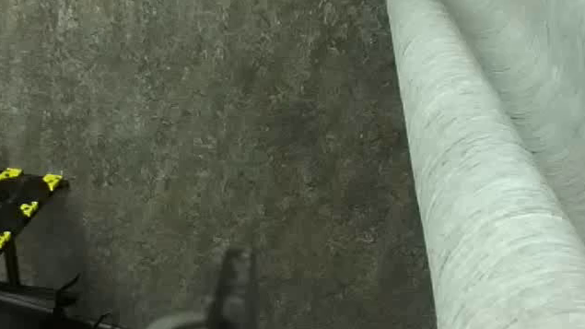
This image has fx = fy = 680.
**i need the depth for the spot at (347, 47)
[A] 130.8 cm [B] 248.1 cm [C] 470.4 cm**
A

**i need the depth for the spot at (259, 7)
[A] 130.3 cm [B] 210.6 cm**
A

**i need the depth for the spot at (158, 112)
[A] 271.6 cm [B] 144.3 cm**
B

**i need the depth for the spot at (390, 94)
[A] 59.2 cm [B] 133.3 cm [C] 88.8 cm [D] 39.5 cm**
B

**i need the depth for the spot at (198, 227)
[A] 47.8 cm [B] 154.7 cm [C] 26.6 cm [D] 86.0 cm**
B

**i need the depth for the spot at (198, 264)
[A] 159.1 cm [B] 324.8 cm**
A

